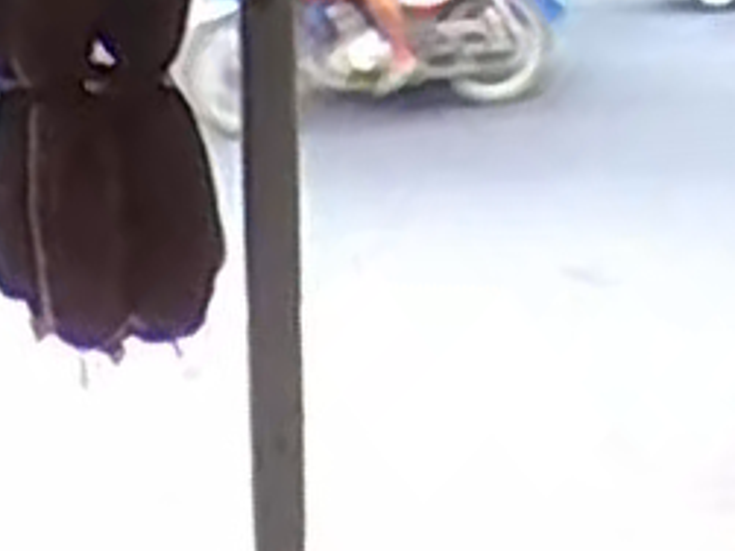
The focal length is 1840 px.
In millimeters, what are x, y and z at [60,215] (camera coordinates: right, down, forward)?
(-99, -19, 616)

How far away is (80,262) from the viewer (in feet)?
2.029

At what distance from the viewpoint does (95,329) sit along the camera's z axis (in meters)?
0.619

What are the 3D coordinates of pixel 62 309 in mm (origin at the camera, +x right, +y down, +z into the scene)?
(-99, 11, 620)

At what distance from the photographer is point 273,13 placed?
63.3cm

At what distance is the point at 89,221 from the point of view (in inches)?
24.32

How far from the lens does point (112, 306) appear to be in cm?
62.1

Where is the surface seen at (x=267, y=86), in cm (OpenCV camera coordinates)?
(-3.3, -6.5, 64.4)

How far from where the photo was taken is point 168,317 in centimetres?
63.3

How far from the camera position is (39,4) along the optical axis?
0.607m

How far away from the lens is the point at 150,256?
624mm

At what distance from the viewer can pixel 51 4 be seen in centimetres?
60.7
